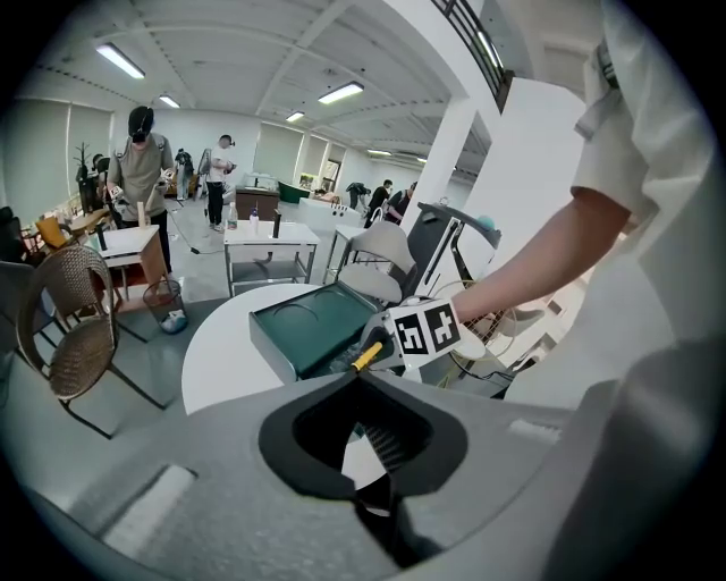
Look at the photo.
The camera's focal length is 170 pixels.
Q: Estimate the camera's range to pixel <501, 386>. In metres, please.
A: That's 1.283 metres.
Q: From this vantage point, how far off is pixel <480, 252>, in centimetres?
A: 109.5 centimetres, roughly.
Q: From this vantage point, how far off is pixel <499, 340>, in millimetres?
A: Maybe 1627 millimetres.
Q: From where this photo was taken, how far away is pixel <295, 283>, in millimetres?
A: Somewhere near 1759 millimetres.
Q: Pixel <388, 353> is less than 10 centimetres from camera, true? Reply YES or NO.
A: NO.
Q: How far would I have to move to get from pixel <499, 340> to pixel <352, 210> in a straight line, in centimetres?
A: Just about 395.5 centimetres.
